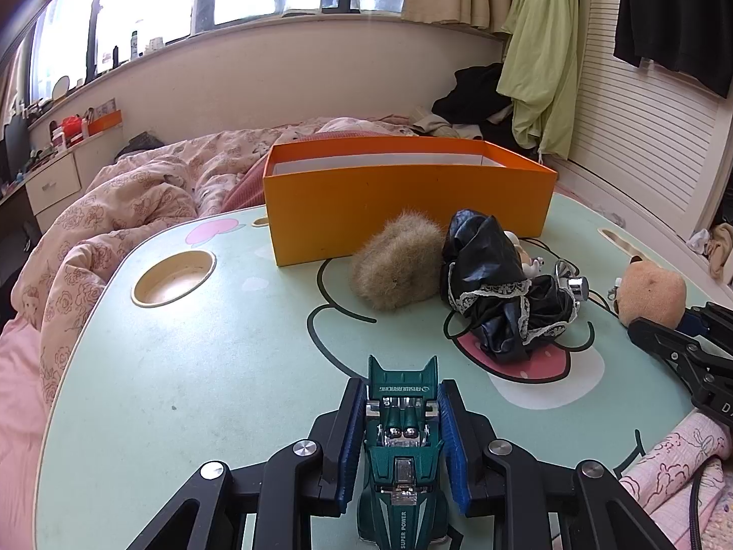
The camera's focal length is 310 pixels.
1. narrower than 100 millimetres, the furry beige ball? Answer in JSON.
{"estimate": true}
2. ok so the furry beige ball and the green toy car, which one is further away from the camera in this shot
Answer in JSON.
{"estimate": "furry beige ball"}
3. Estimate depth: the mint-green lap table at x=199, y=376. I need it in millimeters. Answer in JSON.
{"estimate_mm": 129}
